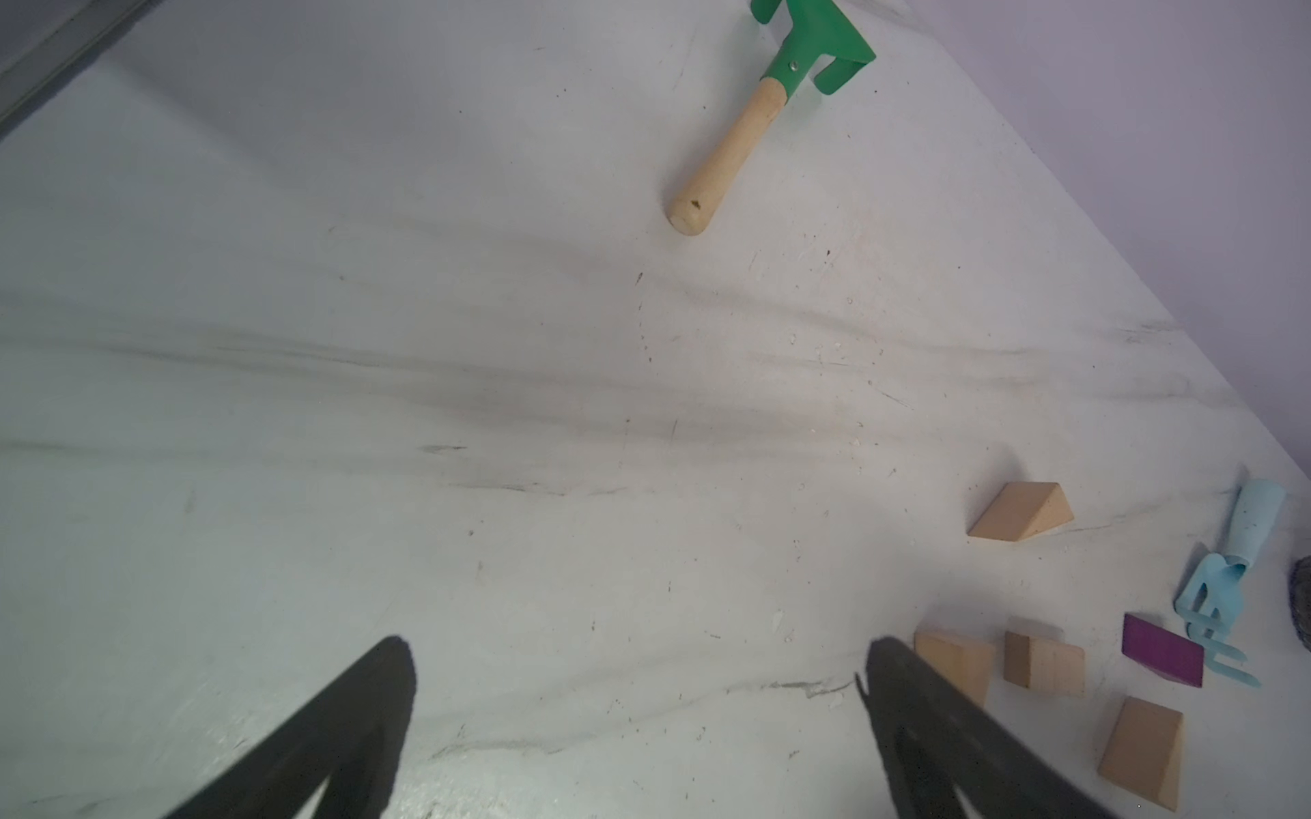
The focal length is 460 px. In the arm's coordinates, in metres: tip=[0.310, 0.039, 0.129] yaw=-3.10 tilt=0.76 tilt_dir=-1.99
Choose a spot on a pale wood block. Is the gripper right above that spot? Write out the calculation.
Pale wood block: pixel (1026, 510)
Going straight down, the gripper lands at: (545, 580)
Offset right in the image ≈ 0.293 m
Offset up in the image ≈ 0.023 m
Image right, in the arm's axes = (cos(yaw), sin(yaw)) = (cos(-3.10), sin(-3.10)) = (-0.999, -0.042)
Image up, in the arm's axes = (-sin(yaw), cos(yaw)) = (0.042, -0.999)
Move = offset right × image right + offset up × image up = 0.293 × (-0.999, -0.042) + 0.023 × (0.042, -0.999) = (-0.292, -0.035) m
New position = tip + move = (0.310, 0.039) + (-0.292, -0.035) = (0.018, 0.004) m
Distance to move = √((-0.292)² + (-0.035)²) = 0.294 m
Lined up (within 0.02 m)? 0.294 ≥ 0.02, so no
